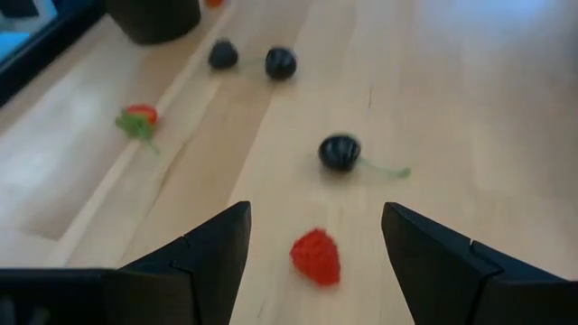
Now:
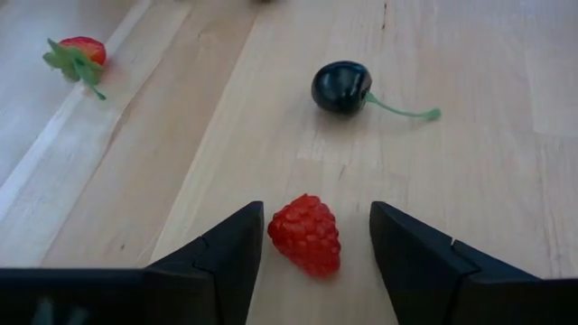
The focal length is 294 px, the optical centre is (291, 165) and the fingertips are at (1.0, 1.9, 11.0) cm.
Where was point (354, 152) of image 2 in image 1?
[349, 198]
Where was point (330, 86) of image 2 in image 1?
[332, 151]
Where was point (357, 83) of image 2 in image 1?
[351, 150]
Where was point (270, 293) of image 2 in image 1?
[290, 301]
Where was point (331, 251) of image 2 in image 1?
[335, 269]
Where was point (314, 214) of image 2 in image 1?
[322, 242]
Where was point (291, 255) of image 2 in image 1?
[305, 272]
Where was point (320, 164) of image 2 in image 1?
[324, 207]
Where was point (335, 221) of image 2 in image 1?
[337, 248]
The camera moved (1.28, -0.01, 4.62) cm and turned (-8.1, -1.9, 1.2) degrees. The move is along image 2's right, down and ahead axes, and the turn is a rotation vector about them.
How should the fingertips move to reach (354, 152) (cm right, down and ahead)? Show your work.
In image 1: (349, 198)
Lens distortion: small
With the camera's turn undone = (349, 198) rotated by (8.1, 1.9, -1.2) degrees = (359, 155)
Disparity in x = 359 - 354 = 5 px, too small to triangulate
Depth by eye ~ 12.3 cm
Right of the camera = (x - centre x) * depth / focal length = (354 - 291) * 12.3 / 294 = 2.6 cm
Down from the camera = (y - centre y) * depth / focal length = (152 - 165) * 12.3 / 294 = -0.5 cm
Offset = (right, down, depth) - fingertips = (2.6, -0.5, 12.3) - (1.0, 1.9, 11.0) = (1.6, -2.4, 1.3) cm
Would closing now pinch that exact spot? no
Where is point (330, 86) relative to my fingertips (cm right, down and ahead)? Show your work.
In image 1: (332, 151)
Lens distortion: small
With the camera's turn undone = (332, 151) rotated by (8.1, 1.9, -1.2) degrees = (342, 108)
Disparity in y = 108 - 86 = 22 px
Pixels from centre = 108 - 165 = -57 px
Depth = (focal length * move down - pixels from centre * move ahead) / disparity = (294 * (-0.01) - (-57) * 4.62) / 22 = (-2.94 - (-263.34)) / 22 = 260.4 / 22 = 11.8 cm
Right of the camera = (x - centre x) * depth / focal length = (330 - 291) * 11.8 / 294 = 1.6 cm
Down from the camera = (y - centre y) * depth / focal length = (86 - 165) * 11.8 / 294 = -3.2 cm
Offset = (right, down, depth) - fingertips = (1.6, -3.2, 11.8) - (1.0, 1.9, 11.0) = (0.6, -5.1, 0.8) cm
Would closing now pinch that exact spot? no
